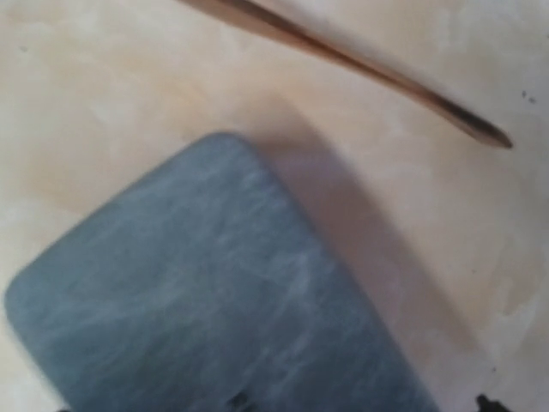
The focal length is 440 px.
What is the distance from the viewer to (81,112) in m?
0.117

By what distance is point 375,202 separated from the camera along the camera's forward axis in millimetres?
124

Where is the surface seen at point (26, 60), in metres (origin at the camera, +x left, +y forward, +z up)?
(0.072, 0.115, 0.043)

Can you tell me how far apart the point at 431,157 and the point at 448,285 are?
3.9 centimetres

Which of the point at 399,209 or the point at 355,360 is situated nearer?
the point at 355,360

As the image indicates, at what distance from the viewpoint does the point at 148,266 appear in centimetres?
8.5

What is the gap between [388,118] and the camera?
124mm

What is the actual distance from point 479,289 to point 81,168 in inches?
4.86

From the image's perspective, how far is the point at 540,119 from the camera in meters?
0.129

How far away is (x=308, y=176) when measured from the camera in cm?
12.2

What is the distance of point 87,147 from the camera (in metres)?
0.117

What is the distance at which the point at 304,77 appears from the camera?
0.122 meters

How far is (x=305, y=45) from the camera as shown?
4.82 inches

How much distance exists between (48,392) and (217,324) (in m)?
0.070

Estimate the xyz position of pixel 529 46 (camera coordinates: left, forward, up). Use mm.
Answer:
(-87, 129, 53)

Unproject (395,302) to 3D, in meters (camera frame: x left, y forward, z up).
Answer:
(-0.037, 0.124, -0.028)

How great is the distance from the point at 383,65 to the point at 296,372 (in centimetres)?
8.9

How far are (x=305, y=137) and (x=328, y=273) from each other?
47mm

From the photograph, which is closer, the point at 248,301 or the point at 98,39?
the point at 248,301

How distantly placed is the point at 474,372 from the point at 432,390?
0.015m

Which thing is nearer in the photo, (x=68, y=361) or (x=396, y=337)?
(x=68, y=361)
